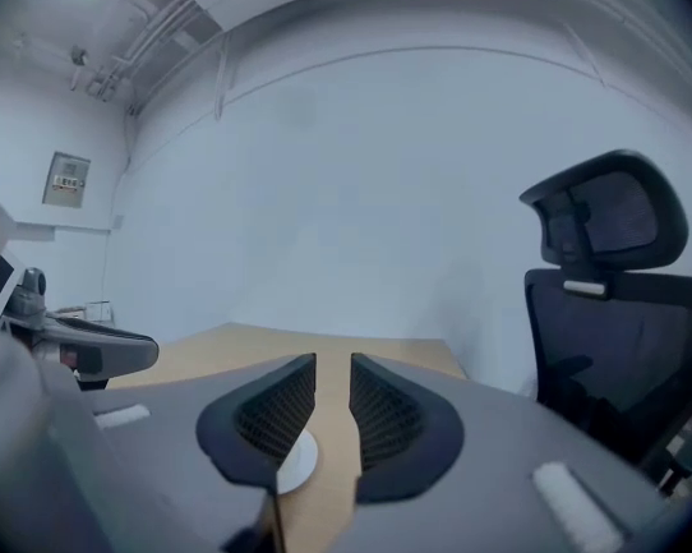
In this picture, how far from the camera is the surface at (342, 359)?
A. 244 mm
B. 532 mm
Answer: B. 532 mm
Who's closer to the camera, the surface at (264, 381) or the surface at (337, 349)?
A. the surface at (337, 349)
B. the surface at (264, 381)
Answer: B. the surface at (264, 381)
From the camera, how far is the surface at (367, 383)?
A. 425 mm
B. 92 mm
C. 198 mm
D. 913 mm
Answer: B. 92 mm
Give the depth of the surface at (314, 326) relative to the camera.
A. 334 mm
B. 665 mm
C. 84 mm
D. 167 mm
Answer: B. 665 mm
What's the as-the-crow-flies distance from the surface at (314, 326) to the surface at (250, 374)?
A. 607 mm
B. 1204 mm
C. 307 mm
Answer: A. 607 mm
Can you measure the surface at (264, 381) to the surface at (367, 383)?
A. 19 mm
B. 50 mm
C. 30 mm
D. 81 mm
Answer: B. 50 mm
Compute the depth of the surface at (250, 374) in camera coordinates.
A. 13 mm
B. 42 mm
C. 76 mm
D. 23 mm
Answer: C. 76 mm
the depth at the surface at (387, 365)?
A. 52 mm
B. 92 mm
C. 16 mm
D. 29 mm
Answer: B. 92 mm
